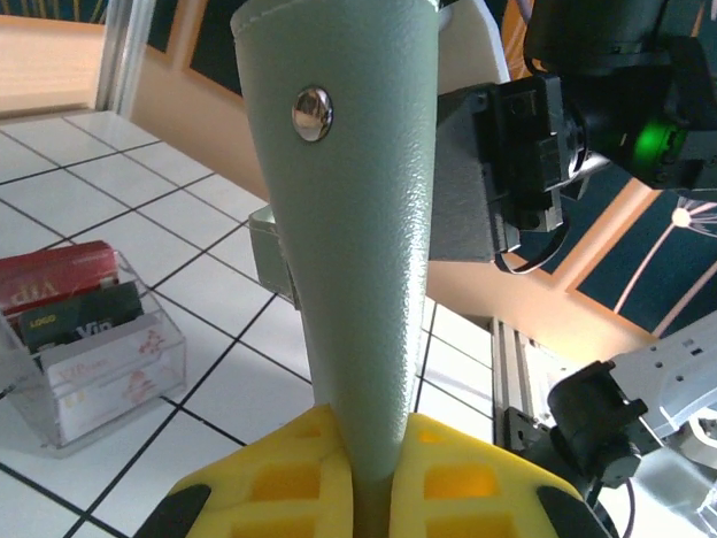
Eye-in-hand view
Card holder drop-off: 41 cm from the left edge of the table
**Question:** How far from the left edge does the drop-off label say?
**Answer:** The label says 41 cm from the left edge of the table.

**Question:** Tell me by how much the surface at (66, 304) is farther from the camera than the round metal snap seen at (311, 113). In cm, please. Leave out the unit.
**Answer:** 26.3

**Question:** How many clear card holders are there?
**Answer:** One

**Question:** How much farther from the camera is the surface at (483, 424) than the surface at (283, 198), in cm? Leave out the unit.
**Answer:** 46.0

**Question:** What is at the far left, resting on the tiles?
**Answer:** A clear holder with cards

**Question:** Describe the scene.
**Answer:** A yellow gripper holds a grey-green object with a shiny metal stud over a white tiled surface. A clear holder with cards sits on the left, and parts of robot arms are on the right. Dark panels with orange-tan framing are in the background.

